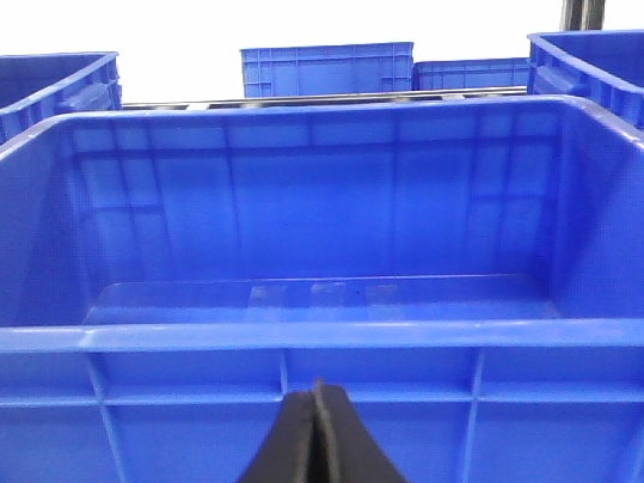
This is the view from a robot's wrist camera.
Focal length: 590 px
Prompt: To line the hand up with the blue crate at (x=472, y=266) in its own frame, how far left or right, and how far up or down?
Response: 14.8 centimeters right; 11.1 centimeters down

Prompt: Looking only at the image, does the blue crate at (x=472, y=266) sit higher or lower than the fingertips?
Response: higher

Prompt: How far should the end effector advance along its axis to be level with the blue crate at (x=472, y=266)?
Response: about 40.8 centimeters

